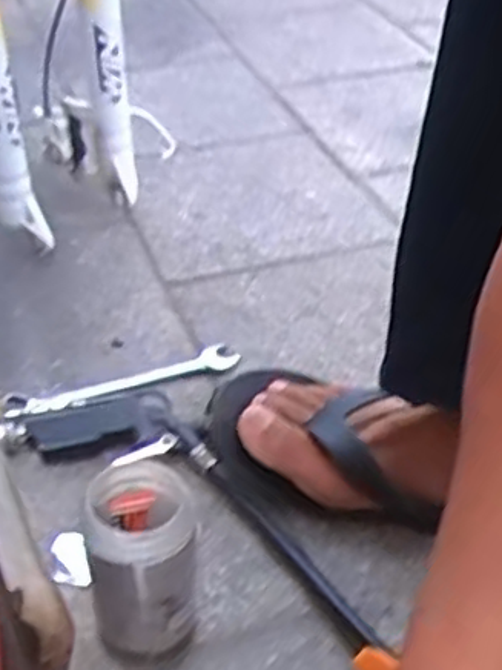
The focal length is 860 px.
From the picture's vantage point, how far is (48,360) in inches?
28.15

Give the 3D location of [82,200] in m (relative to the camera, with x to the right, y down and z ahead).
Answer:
(-0.190, -0.149, 0.988)

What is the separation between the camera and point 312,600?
52.2 centimetres

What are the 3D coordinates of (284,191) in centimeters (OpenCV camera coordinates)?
(3.6, -15.6, 97.7)

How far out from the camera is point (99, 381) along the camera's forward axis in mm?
697

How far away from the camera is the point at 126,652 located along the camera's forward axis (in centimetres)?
47.8

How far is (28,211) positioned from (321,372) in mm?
345

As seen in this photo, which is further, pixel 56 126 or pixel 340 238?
pixel 56 126

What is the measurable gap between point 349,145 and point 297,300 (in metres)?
0.37

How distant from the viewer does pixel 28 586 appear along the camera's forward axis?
0.48m

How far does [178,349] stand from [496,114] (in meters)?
0.33

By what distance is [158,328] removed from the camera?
0.76 metres

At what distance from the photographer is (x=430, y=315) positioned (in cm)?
52.0

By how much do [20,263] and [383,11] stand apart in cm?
97.6

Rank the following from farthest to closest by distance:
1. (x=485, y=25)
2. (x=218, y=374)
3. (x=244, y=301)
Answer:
(x=244, y=301) → (x=218, y=374) → (x=485, y=25)

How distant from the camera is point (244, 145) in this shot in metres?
1.09

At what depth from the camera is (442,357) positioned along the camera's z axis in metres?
0.53

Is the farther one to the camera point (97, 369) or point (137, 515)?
point (97, 369)

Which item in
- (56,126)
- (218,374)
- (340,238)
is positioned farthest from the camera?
(56,126)

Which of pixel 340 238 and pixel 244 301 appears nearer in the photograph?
pixel 244 301

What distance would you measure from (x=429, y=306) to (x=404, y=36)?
1.02m

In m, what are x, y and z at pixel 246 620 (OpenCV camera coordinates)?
(-0.003, 0.173, 0.511)

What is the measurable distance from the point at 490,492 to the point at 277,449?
25.7 cm
